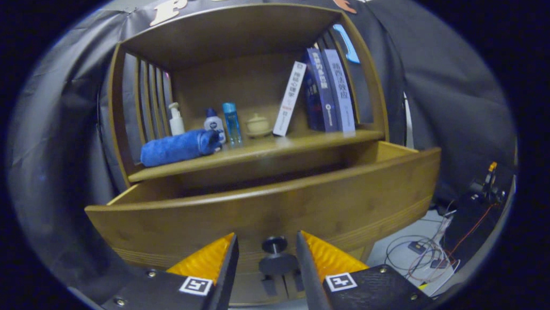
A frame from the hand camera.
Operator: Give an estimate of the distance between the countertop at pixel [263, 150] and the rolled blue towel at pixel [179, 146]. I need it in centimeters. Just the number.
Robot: 17.2
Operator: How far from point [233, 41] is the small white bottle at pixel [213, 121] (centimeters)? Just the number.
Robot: 31.8
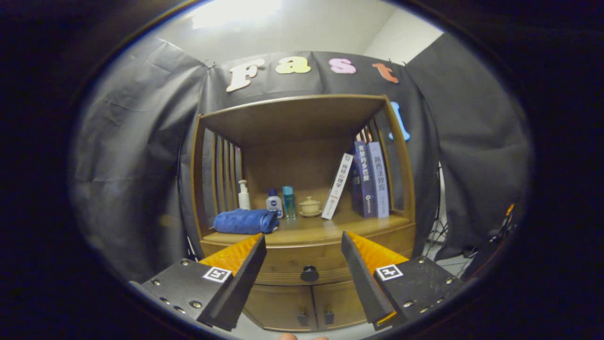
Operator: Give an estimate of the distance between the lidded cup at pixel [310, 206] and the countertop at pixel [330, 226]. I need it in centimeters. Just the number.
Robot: 17.1
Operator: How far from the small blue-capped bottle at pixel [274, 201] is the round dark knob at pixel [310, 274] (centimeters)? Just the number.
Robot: 38.3
